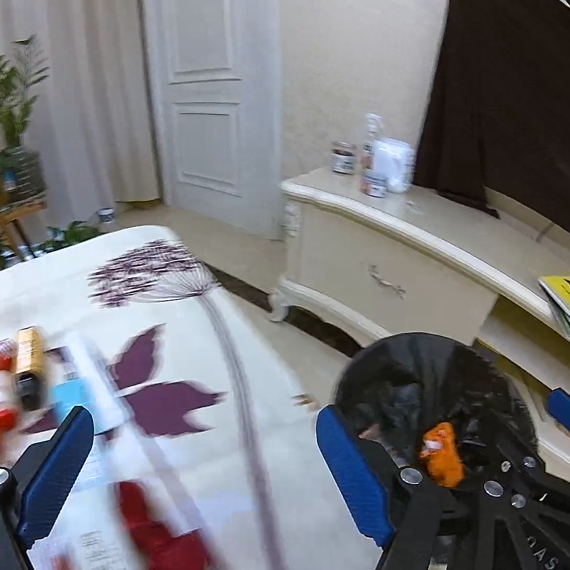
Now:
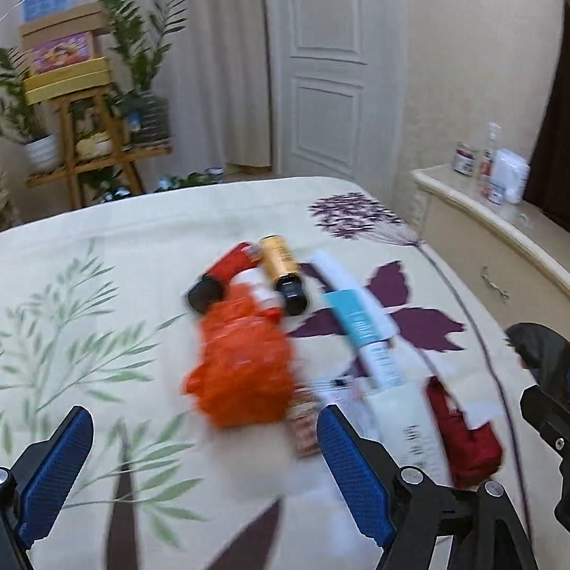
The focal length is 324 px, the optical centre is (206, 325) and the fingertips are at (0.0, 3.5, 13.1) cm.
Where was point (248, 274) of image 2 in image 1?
out of view
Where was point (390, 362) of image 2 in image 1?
[97, 459]
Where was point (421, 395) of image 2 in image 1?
[105, 501]
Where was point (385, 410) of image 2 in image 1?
[74, 515]
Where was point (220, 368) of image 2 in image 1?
out of view
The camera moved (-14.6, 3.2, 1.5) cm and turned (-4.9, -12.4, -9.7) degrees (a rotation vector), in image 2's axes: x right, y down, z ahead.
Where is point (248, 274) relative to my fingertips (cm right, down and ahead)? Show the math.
Same point in image 1: out of view, so can't triangulate
Depth ≈ 21.1 cm
Right of the camera = (x - centre x) · depth / focal length = (248 - 206) · 21.1 / 324 = 2.7 cm
Down from the camera = (y - centre y) · depth / focal length = (274 - 325) · 21.1 / 324 = -3.3 cm
Offset = (right, down, depth) - fingertips = (2.7, -3.3, 21.1) - (0.0, 3.5, 13.1) = (2.7, -6.8, 8.0) cm
Between the fingers? no
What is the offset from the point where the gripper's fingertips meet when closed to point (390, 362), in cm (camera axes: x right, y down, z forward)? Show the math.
Same point in image 1: (97, 459)
Lens distortion: too large to triangulate
Depth ≈ 16.6 cm
Right of the camera ≈ 10.7 cm
Down from the camera ≈ 2.1 cm
Offset = (right, down, depth) - fingertips = (10.7, 2.1, 16.6) - (0.0, 3.5, 13.1) = (10.7, -1.4, 3.5) cm
Between the fingers? no
